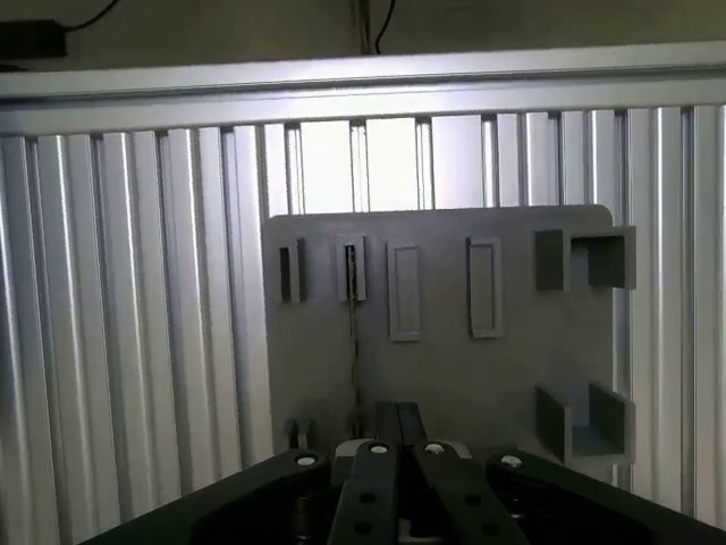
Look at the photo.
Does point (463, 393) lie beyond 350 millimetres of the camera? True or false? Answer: False.
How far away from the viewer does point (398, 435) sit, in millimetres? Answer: 121
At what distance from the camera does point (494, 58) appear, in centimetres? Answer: 26.5
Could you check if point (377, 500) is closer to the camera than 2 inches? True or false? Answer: False.
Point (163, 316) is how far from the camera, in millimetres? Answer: 274
